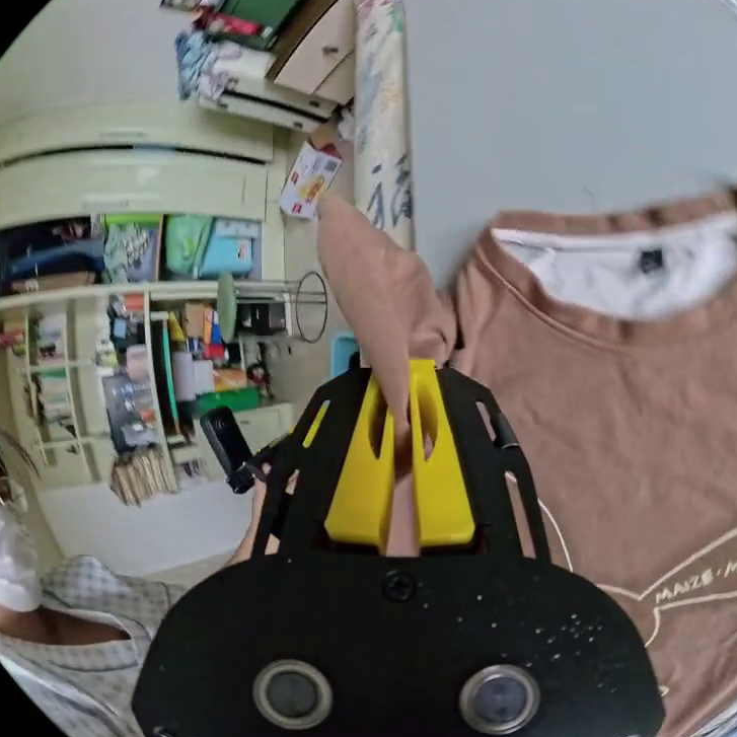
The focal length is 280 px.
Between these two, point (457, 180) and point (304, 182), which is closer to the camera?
point (457, 180)

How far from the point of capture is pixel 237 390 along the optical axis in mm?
1808

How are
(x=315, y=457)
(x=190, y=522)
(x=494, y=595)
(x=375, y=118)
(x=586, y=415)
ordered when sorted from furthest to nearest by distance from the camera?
(x=190, y=522)
(x=375, y=118)
(x=586, y=415)
(x=315, y=457)
(x=494, y=595)

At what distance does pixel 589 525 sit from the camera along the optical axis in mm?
161

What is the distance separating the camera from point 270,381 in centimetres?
211.9

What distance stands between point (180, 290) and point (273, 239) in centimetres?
64.3

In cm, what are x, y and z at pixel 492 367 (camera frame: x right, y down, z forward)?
(10.0, -0.1, 21.6)

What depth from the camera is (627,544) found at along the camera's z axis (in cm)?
13.7

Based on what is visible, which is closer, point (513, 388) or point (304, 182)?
point (513, 388)

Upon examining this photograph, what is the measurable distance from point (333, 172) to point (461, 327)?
1352 millimetres

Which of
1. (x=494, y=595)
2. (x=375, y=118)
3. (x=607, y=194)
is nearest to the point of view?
(x=494, y=595)

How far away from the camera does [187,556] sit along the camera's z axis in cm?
174.0

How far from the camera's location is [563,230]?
0.16 m

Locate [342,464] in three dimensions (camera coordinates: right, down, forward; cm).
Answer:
(-0.8, 2.6, 7.5)

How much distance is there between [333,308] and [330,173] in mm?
668

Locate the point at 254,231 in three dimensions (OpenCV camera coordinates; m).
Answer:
(-0.736, -0.853, 1.621)

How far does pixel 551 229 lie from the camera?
0.539 ft

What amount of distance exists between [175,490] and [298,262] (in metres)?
1.56

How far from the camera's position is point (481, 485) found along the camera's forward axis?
65mm

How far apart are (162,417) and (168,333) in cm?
49.6

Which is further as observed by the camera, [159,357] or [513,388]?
[159,357]

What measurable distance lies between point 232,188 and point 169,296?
735 millimetres

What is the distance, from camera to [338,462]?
0.249 ft
